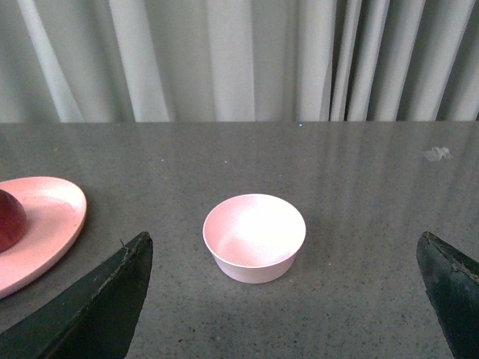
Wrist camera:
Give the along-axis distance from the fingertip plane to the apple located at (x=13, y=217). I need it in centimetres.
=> Still 24.2 centimetres.
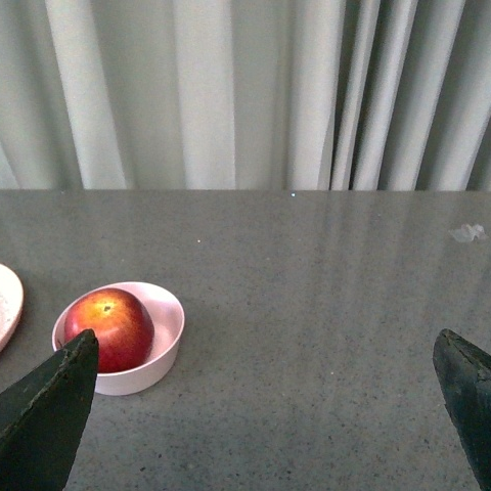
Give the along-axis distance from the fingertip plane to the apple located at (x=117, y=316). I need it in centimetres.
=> Still 19.9 centimetres.
